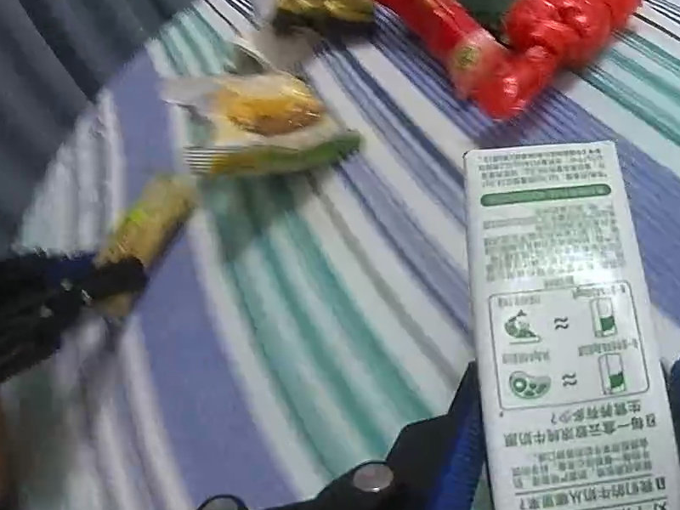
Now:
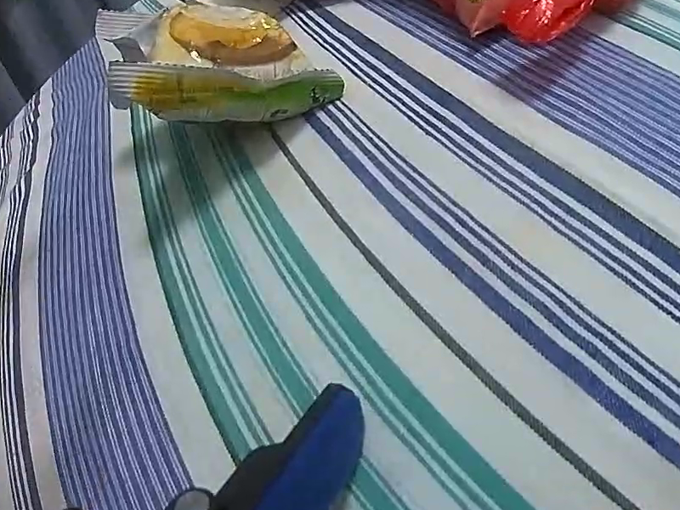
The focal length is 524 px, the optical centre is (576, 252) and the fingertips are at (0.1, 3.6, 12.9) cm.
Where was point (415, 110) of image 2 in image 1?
[414, 164]
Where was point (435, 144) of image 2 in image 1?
[427, 196]
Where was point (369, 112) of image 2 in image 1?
[380, 165]
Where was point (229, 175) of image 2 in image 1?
[280, 212]
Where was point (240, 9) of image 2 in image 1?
[278, 76]
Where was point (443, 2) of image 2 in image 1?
[439, 57]
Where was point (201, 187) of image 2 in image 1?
[260, 219]
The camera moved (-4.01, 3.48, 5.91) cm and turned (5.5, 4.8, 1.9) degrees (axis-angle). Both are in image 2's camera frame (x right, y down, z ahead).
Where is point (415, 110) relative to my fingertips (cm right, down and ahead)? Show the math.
Same point in image 1: (414, 164)
Lens distortion: small
Without the rotation = (414, 164) rotated by (-5.5, -4.8, -1.9) degrees = (365, 219)
Disparity in y = 219 - 110 = 109 px
Pixels from centre = 219 - 252 = -33 px
Depth = (focal length * move down - pixels from centre * move ahead) / disparity = (524 * 3.48 - (-33) * 5.91) / 109 = (1823.52 - (-195.03)) / 109 = 2018.55 / 109 = 18.5 cm
Right of the camera: about -6.0 cm
Down from the camera: about -5.3 cm
Offset = (right, down, depth) - fingertips = (-6.0, -5.3, 18.5) - (0.1, 3.6, 12.9) = (-6.1, -8.9, 5.6) cm
Between the fingers? no
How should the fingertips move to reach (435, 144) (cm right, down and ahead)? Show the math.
Same point in image 1: (427, 196)
Lens distortion: small
Without the rotation = (427, 196) rotated by (-5.5, -4.8, -1.9) degrees = (378, 251)
Disparity in y = 251 - 144 = 107 px
Pixels from centre = 251 - 252 = -1 px
Depth = (focal length * move down - pixels from centre * move ahead) / disparity = (524 * 3.48 - (-1) * 5.91) / 107 = (1823.52 - (-5.91)) / 107 = 1829.43 / 107 = 17.1 cm
Right of the camera: about -4.8 cm
Down from the camera: about -3.7 cm
Offset = (right, down, depth) - fingertips = (-4.8, -3.7, 17.1) - (0.1, 3.6, 12.9) = (-4.9, -7.3, 4.2) cm
Between the fingers? no
